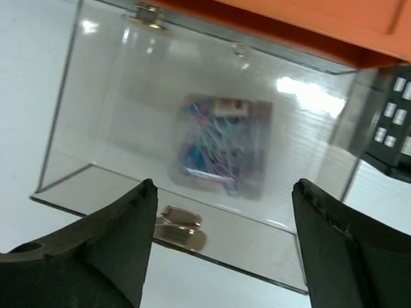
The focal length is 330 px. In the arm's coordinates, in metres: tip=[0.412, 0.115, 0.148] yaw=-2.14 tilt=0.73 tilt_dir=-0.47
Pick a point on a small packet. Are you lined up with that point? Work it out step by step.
Small packet: pixel (222, 149)
Spot straight below the gripper: (239, 140)
Offset right in the picture ≈ -0.016 m
Offset up in the picture ≈ -0.009 m
Picture right, in the arm's axes = (cos(yaw), sin(yaw)) = (cos(-2.14), sin(-2.14)) = (-0.539, -0.842)
Picture up, in the arm's axes = (-sin(yaw), cos(yaw)) = (0.842, -0.539)
Move = offset right · picture right + offset up · picture up = -0.016 · (-0.539, -0.842) + (-0.009) · (0.842, -0.539) = (0.001, 0.018) m
Target = tip + move = (0.412, 0.115) + (0.001, 0.018) = (0.413, 0.133) m
Length of the move = √(0.001² + 0.018²) = 0.018 m
Lined up (within 0.02 m)? 0.018 < 0.02, so yes
